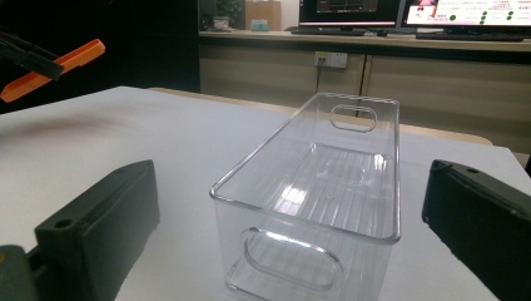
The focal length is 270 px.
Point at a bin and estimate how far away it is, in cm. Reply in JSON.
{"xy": [313, 182], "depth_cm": 29.8}
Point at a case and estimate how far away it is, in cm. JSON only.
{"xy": [82, 55], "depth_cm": 40.4}
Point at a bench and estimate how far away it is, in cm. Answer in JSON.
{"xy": [431, 43], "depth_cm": 99.2}
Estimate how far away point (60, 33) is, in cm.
112.8
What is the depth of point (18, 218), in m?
0.242
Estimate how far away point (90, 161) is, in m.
0.339
